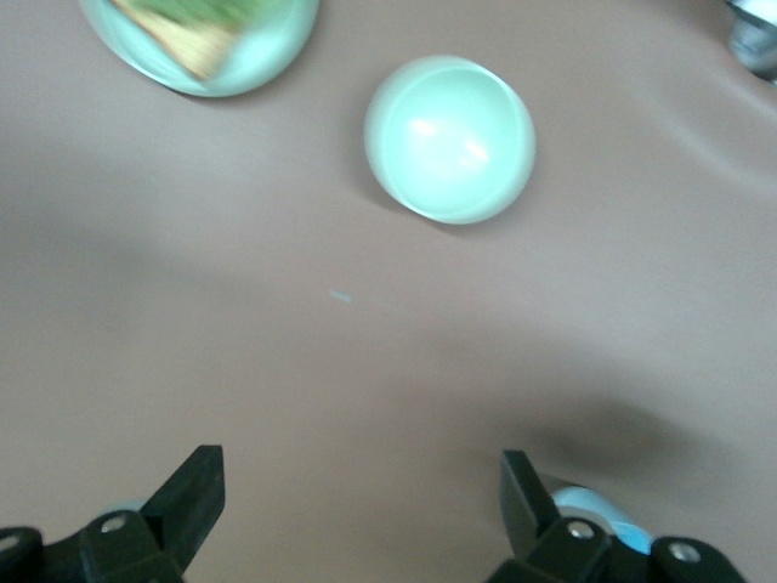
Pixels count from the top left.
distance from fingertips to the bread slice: 42.5 cm
